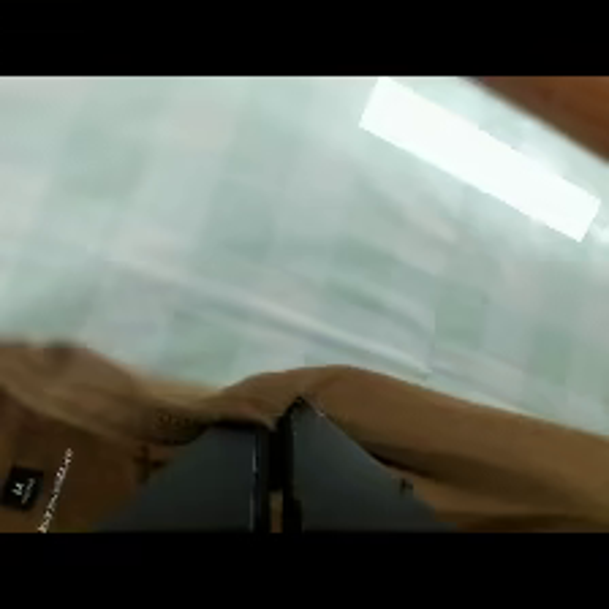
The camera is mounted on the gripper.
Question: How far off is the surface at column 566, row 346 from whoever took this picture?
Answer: Roughly 46.0 cm

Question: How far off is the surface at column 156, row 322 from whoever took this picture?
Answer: Roughly 34.0 cm

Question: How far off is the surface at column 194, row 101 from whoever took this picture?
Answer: Roughly 36.6 cm

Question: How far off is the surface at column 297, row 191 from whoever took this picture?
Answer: Roughly 38.5 cm

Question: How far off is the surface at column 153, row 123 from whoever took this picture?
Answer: Roughly 35.4 cm

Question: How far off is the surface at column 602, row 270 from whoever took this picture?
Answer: Roughly 48.5 cm

